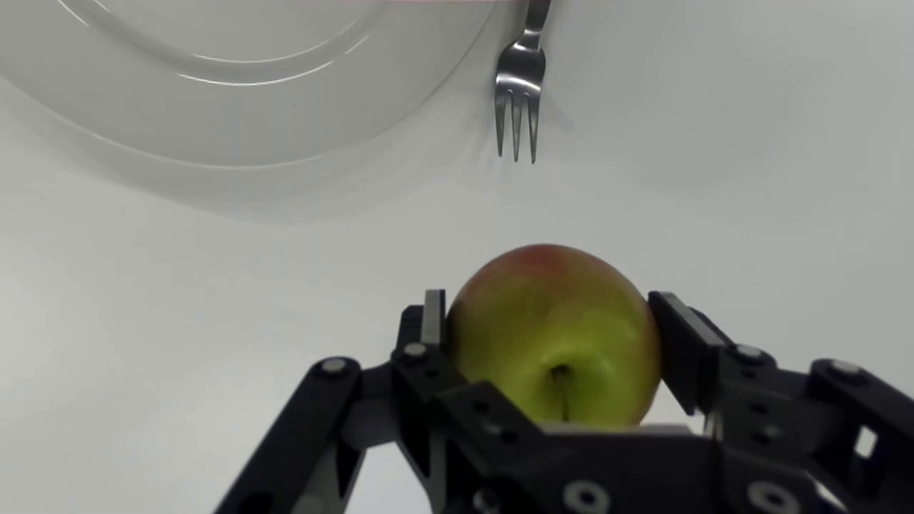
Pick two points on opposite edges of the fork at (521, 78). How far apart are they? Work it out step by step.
Real size ~ 2.5 cm
Endpoints: (494, 76), (543, 81)
Size in the image = sqrt((543 - 494)**2 + (81 - 76)**2) = 49 px
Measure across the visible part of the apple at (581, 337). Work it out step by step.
Real size ~ 6.1 cm
Endpoints: (451, 321), (657, 347)
Size in the image = sqrt((657 - 451)**2 + (347 - 321)**2) = 208 px
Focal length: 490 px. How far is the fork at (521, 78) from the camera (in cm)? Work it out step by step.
Distance = focal length * real size / size in the image = 490 * 2.5 / 49 = 25.0 cm
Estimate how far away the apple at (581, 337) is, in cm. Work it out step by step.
Distance = focal length * real size / size in the image = 490 * 6.1 / 208 = 14.4 cm
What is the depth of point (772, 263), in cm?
30.7
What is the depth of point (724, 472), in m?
0.075
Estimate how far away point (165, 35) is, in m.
0.222
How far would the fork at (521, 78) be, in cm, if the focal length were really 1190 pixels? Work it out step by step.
Distance = focal length * real size / size in the image = 1190 * 2.5 / 49 = 60.7 cm
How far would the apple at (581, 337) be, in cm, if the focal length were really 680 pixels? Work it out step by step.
Distance = focal length * real size / size in the image = 680 * 6.1 / 208 = 19.9 cm
